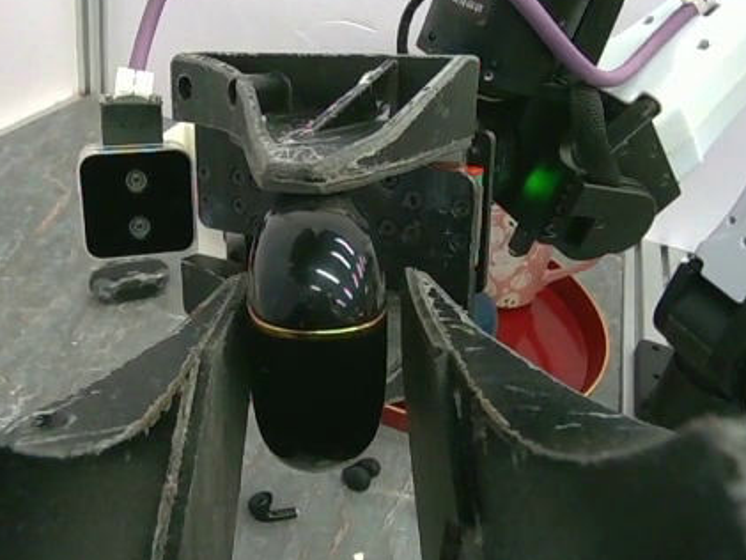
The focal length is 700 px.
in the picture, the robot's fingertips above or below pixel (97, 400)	above
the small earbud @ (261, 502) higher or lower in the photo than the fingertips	lower
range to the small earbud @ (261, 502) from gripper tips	33.2 cm
